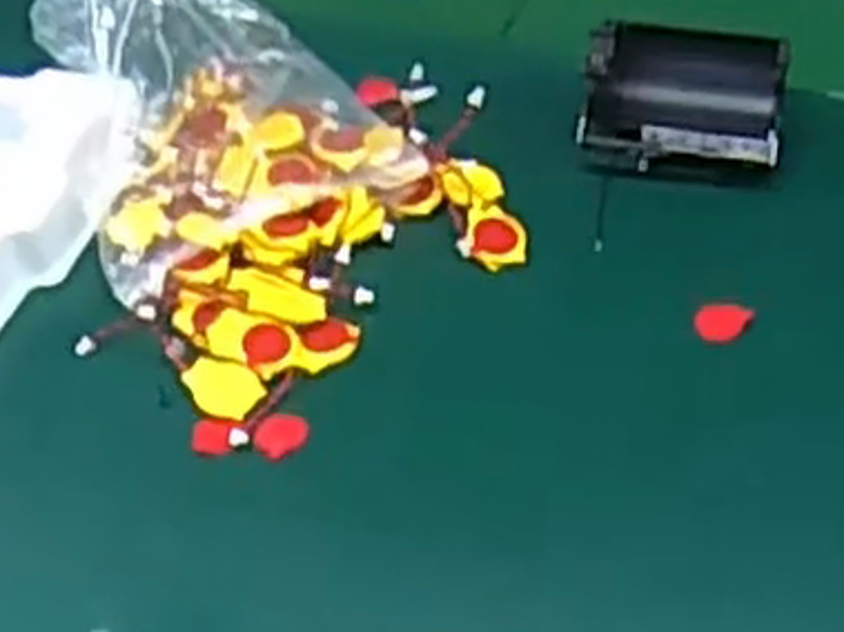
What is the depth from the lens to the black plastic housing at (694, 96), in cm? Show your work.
Edge pixels: (582, 98), (783, 98)
True size across the line of sight ≈ 7.2 cm
Size in pixels = 783 - 582 = 201 px
Focal length ≈ 1440 px
Depth = focal length * true size / size in pixels = 1440 * 7.2 / 201 = 51.6 cm
